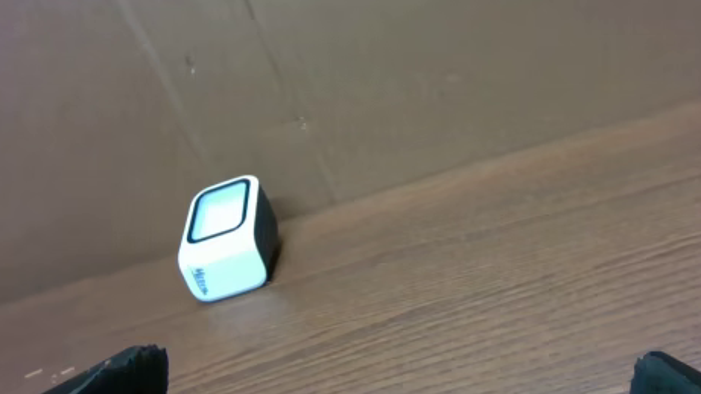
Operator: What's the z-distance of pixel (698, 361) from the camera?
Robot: 26.8 cm.
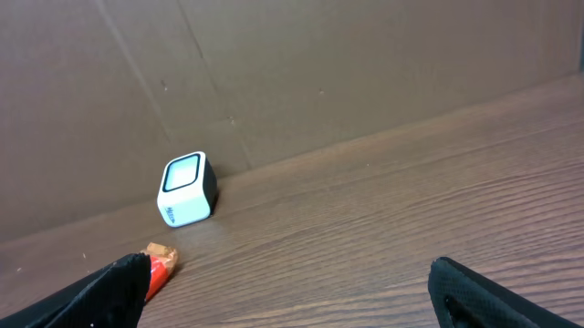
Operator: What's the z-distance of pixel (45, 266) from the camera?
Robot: 58.1 cm.
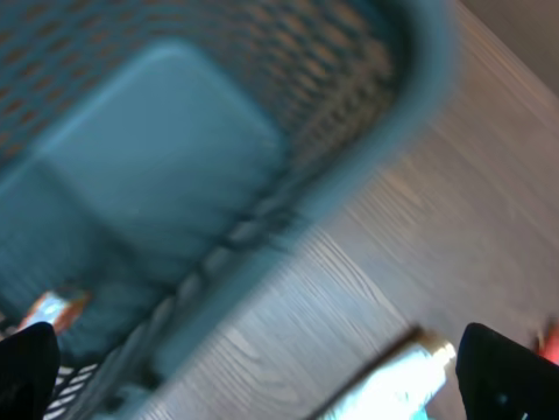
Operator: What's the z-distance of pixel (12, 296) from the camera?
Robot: 38.6 cm.
